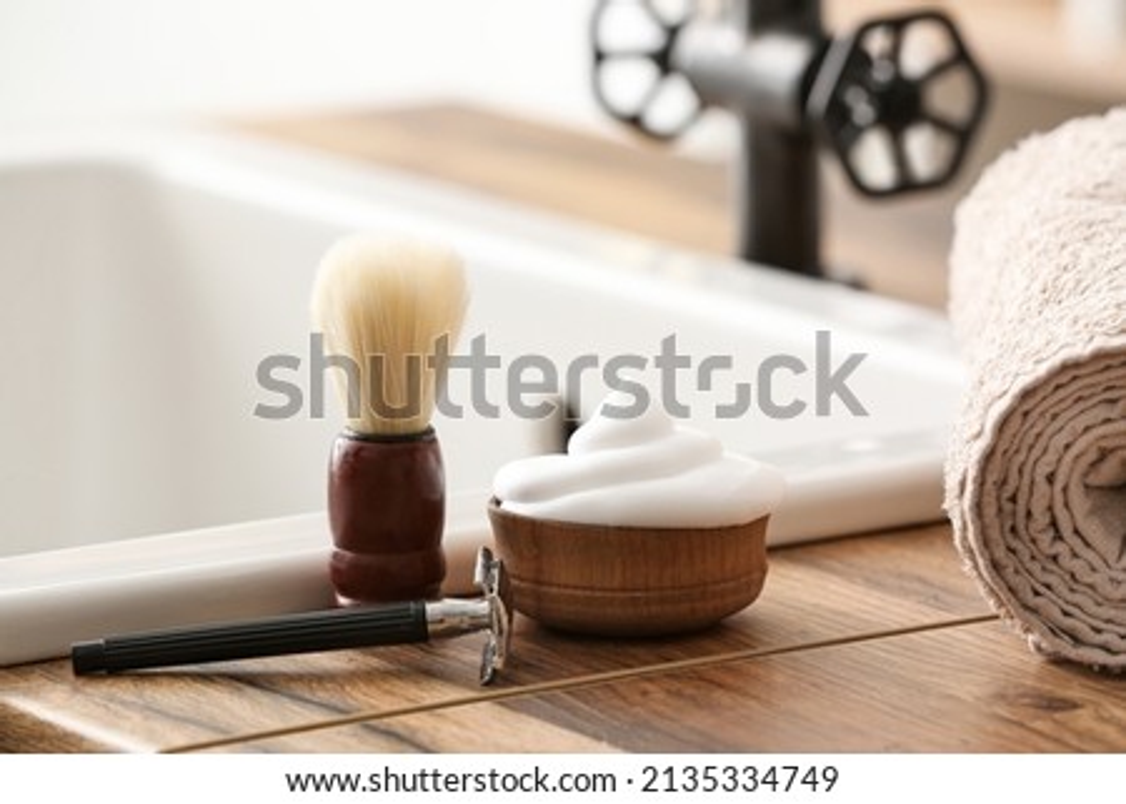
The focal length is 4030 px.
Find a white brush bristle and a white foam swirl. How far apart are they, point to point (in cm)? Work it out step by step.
White brush bristle: at (389, 326), depth: about 117.4 cm
White foam swirl: at (641, 477), depth: about 114.9 cm
Difference across the image: about 8.5 cm
Depth difference = 117.4 - 114.9 = 2.5 cm
Total distance = sqrt(difference across the image^2 + depth difference^2) = sqrt(8.5^2 + 2.5^2) = 8.9 cm
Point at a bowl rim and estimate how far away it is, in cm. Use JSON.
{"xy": [606, 527], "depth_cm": 113.8}
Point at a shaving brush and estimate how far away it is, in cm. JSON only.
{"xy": [389, 412], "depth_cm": 117.7}
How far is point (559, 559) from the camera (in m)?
1.149
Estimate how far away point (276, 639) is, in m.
1.141
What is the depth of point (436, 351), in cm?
117.7
